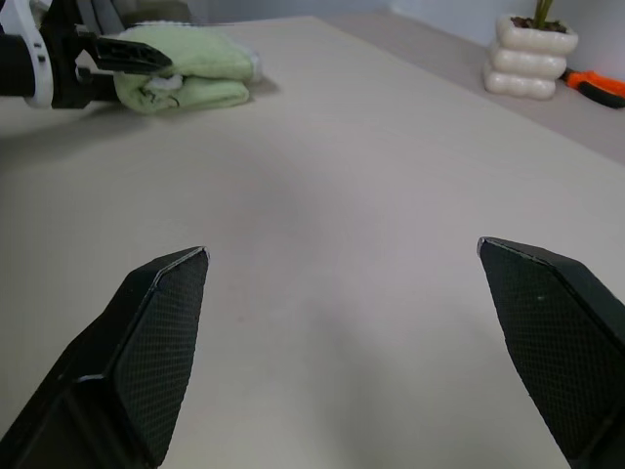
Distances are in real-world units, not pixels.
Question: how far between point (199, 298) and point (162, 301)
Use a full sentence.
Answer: The 3D distance between point (199, 298) and point (162, 301) comes to 2.2 centimetres.

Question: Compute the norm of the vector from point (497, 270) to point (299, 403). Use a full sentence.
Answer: Point (299, 403) lies at a distance from point (497, 270) of about 12.4 centimetres.

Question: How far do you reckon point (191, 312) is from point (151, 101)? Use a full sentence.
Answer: The 3D distance between point (191, 312) and point (151, 101) comes to 36.1 centimetres.

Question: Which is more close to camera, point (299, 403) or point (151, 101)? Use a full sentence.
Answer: Of the two, point (299, 403) and point (151, 101), the one nearest the camera is point (299, 403).

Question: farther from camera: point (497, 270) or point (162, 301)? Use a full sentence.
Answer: Comparing point (162, 301) and point (497, 270), the more distant object is point (497, 270).

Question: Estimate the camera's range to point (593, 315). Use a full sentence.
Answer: The camera depth at point (593, 315) is 6.2 centimetres.

